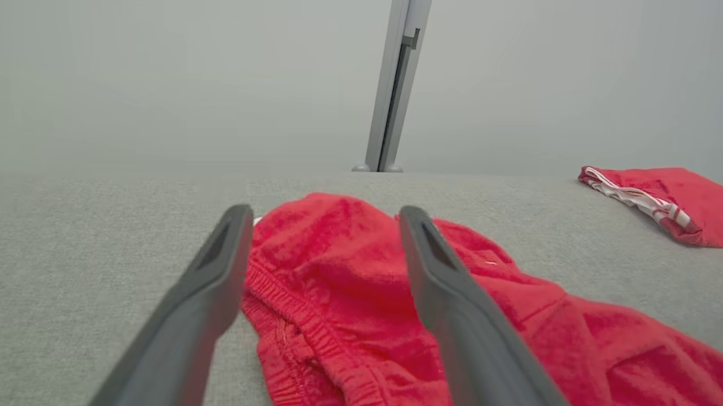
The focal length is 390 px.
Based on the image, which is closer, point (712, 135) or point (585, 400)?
point (585, 400)

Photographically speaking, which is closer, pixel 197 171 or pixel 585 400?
pixel 585 400

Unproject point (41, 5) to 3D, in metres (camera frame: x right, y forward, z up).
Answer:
(-0.476, 0.522, 0.295)

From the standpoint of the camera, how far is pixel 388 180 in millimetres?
445

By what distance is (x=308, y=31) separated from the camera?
2.058 feet

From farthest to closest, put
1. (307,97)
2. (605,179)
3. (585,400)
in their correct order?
1. (307,97)
2. (605,179)
3. (585,400)

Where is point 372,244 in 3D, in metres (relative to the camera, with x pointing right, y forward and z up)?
(0.007, 0.225, -0.023)

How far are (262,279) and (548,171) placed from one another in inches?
32.76

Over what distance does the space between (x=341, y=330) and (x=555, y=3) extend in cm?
73.7

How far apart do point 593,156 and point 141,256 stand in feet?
3.100

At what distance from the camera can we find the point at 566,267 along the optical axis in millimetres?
329

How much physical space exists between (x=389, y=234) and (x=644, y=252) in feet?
0.924

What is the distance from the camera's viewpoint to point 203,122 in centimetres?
66.8

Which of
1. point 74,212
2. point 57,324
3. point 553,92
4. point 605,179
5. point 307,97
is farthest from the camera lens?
point 553,92

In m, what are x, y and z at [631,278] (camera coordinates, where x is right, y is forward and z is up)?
(0.222, 0.329, -0.062)

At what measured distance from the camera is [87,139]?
639 millimetres

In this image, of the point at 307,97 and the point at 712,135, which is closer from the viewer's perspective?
the point at 307,97

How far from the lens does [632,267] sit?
0.342m

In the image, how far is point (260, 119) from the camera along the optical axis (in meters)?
0.688

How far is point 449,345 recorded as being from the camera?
0.074m

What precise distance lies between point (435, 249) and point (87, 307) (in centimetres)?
23.6

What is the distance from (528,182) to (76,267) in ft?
1.563

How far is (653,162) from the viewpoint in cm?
94.7
